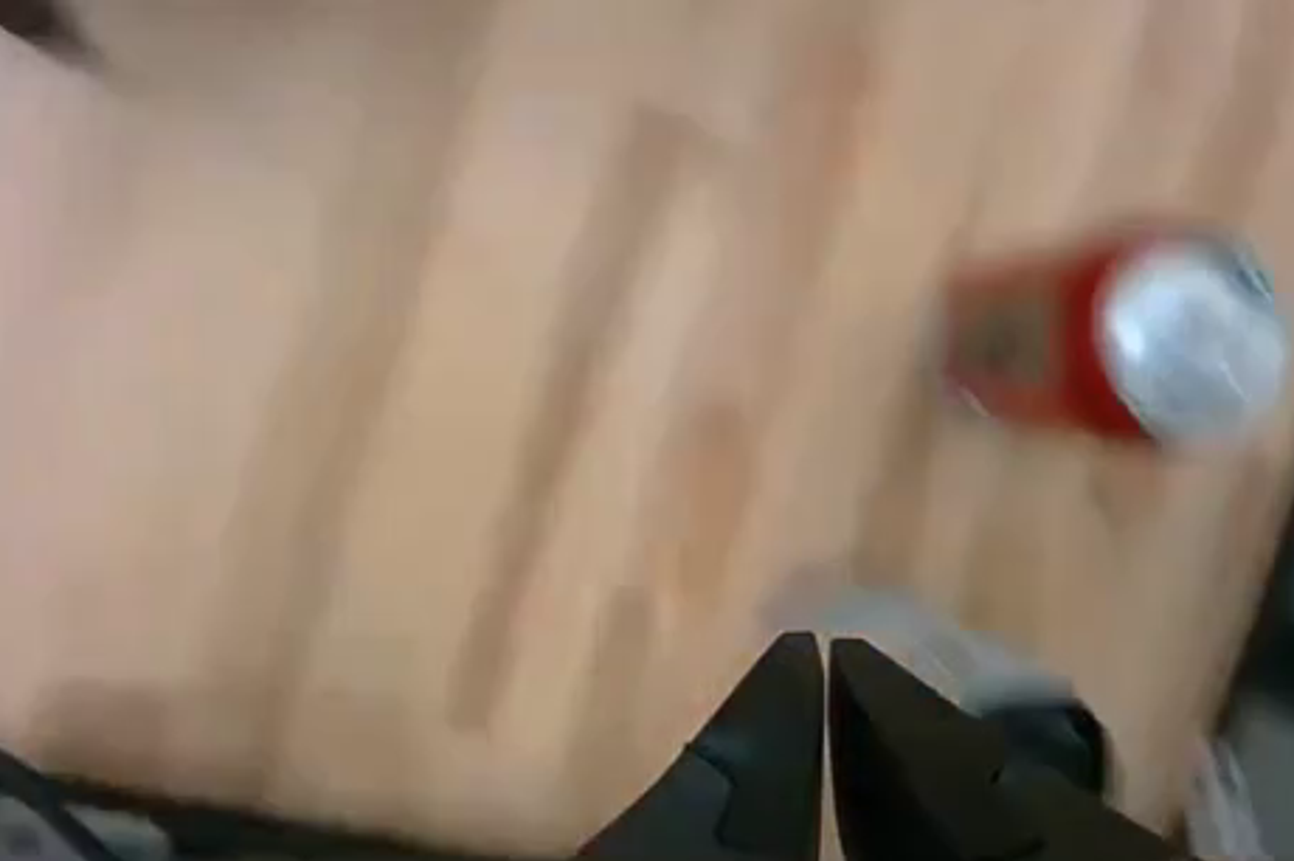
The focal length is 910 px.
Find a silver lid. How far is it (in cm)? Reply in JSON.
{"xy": [1194, 336], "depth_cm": 24.2}
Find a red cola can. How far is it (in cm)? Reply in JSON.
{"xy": [1118, 339], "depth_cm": 23.9}
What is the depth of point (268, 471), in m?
0.309
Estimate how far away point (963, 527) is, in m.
0.369
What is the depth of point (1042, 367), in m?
0.261
